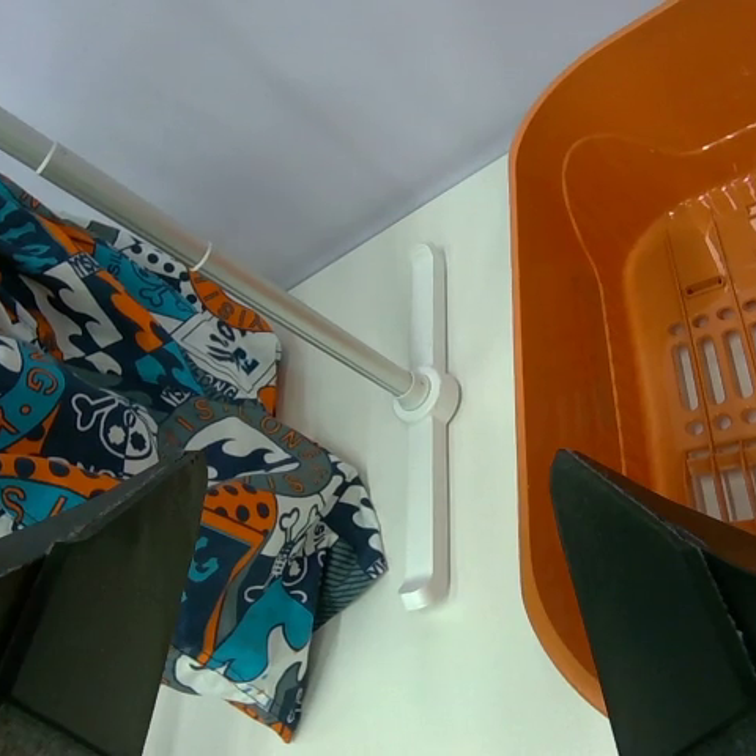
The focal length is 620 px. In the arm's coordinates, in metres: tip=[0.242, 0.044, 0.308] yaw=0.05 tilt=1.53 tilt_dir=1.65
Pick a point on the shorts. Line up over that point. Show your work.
Shorts: pixel (109, 426)
Where the gripper would land: (730, 668)
Gap right in the image ~ -0.306 m
Gap up in the image ~ 0.172 m
Image right, in the arm's axes = (cos(yaw), sin(yaw)) = (cos(0.05), sin(0.05)) = (0.999, 0.050)
Image up, in the arm's axes = (-sin(yaw), cos(yaw)) = (-0.050, 0.999)
Move = gap right * image right + gap up * image up = -0.306 * (0.999, 0.050) + 0.172 * (-0.050, 0.999) = (-0.314, 0.157) m
Target = tip + move = (0.242, 0.044) + (-0.314, 0.157) = (-0.072, 0.201) m
Length of the move = sqrt((-0.314)**2 + 0.157**2) = 0.351 m
Lined up before moving (within 0.02 m)? 0.351 >= 0.02, so no
